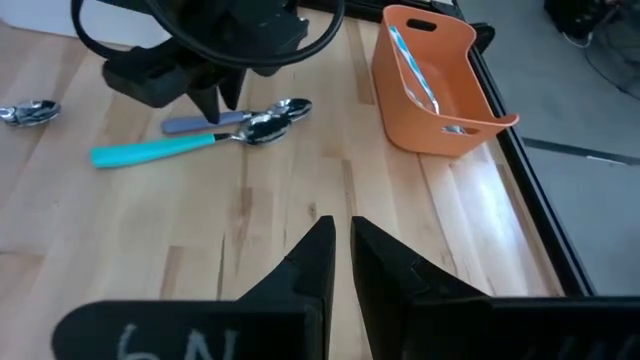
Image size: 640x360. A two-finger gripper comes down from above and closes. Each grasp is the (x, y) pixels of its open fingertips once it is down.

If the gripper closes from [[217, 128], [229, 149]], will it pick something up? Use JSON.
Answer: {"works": true}

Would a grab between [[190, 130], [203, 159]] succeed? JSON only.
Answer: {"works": true}

